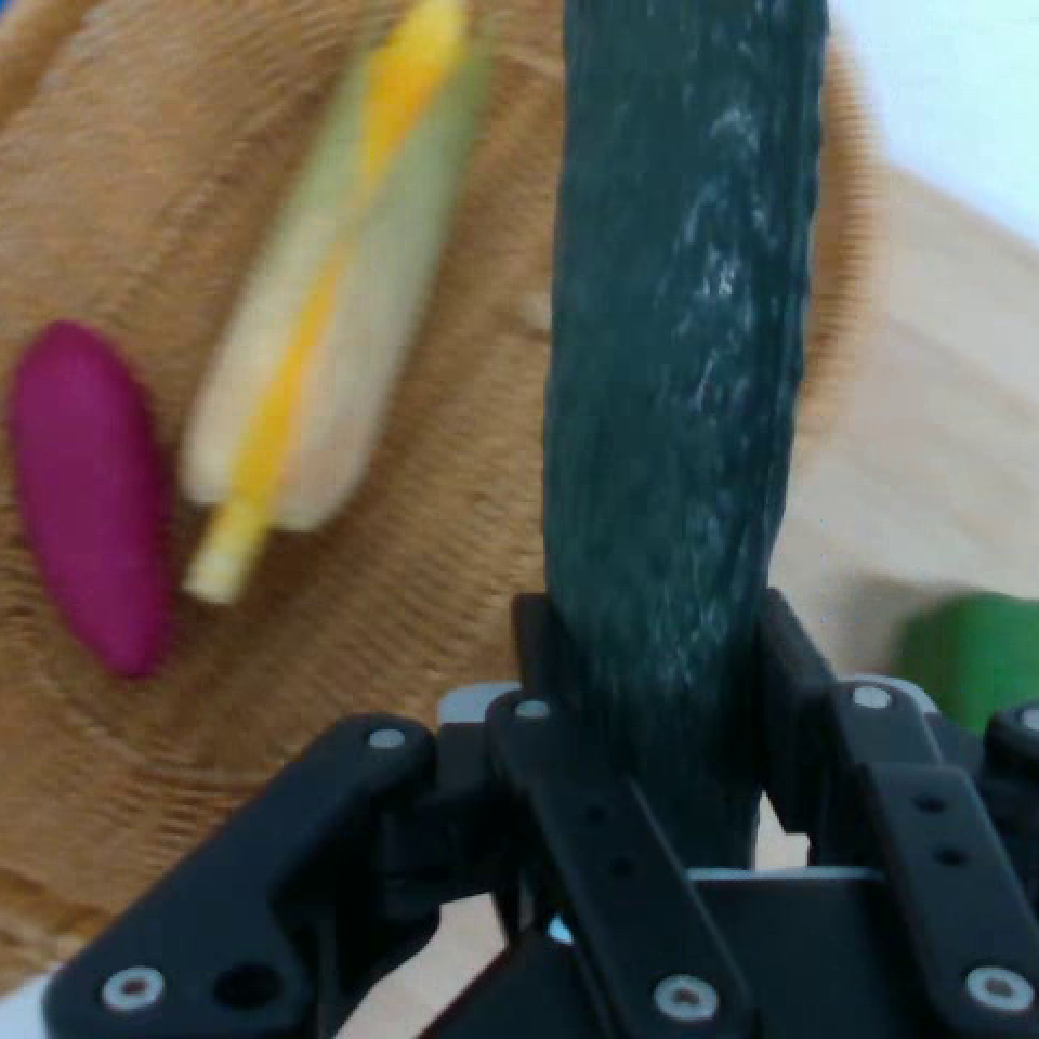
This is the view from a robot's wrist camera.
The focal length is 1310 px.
width of the magenta sweet potato? Tell me briefly.
=> I'd say 1.8 inches.
Measure longest side of the magenta sweet potato. Tell me briefly.
=> close to 4.4 inches
In the actual world, the green bell pepper at pixel x=1016, y=663 is how far from the corn cob at pixel x=321, y=323? Tell me briefly.
=> I get 8.2 inches.
Tell me which of the long dark green cucumber and the corn cob sits nearer to the lens. Tell me briefly.
=> Closer: the long dark green cucumber
What is the depth value of the magenta sweet potato? Tell me briefly.
=> 15.5 inches from the camera.
How far back from the lens is the green bell pepper? Tell me briefly.
=> 13.5 inches from the camera.
